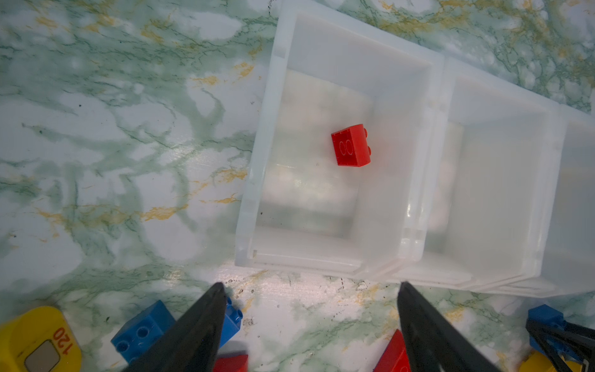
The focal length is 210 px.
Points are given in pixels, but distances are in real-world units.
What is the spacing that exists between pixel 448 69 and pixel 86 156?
0.289 meters

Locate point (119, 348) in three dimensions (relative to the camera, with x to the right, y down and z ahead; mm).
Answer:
(-136, 117, 183)

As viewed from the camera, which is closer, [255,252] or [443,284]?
[255,252]

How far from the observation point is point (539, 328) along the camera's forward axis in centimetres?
26.8

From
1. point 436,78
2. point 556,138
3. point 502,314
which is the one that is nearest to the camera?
point 436,78

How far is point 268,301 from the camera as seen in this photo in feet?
0.727

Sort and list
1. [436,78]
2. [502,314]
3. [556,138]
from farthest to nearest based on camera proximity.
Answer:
[502,314] → [556,138] → [436,78]

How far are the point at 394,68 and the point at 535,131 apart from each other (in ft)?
0.437

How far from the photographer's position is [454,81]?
0.146 metres

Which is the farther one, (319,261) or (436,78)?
(319,261)

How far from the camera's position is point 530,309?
0.284m

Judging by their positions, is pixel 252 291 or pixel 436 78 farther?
pixel 252 291

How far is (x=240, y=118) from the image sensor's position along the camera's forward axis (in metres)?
0.200

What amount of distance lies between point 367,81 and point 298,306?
218mm

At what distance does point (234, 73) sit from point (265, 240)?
0.471 feet

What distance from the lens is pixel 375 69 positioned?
0.164 m

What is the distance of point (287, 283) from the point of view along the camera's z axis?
22.3 cm

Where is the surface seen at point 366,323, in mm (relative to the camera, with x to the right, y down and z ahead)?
(78, 142, 243)

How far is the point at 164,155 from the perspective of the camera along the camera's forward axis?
19.3 centimetres

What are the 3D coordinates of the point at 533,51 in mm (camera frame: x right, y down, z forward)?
(310, -165, 249)

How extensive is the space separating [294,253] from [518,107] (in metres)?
0.220

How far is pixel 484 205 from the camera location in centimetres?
19.8

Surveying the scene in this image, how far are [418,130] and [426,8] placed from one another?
17.6 cm
